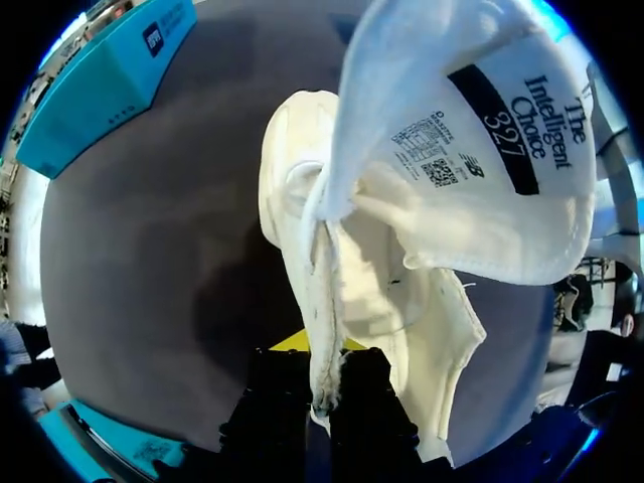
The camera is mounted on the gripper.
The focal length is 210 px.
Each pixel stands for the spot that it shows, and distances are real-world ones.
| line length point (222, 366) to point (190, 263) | 0.092m |
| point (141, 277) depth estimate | 0.145m |
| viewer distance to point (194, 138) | 0.167m |
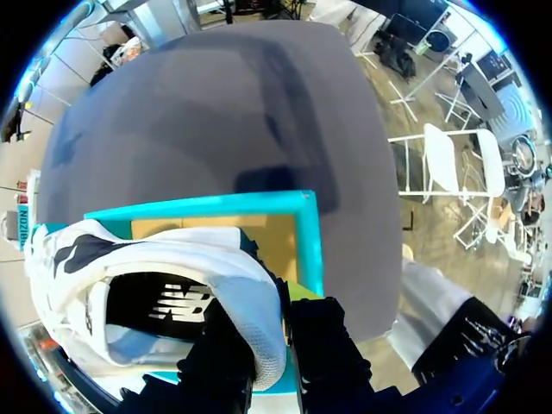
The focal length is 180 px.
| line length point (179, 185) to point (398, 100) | 1.846m |
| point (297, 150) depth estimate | 0.333m |
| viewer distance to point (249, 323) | 0.065m |
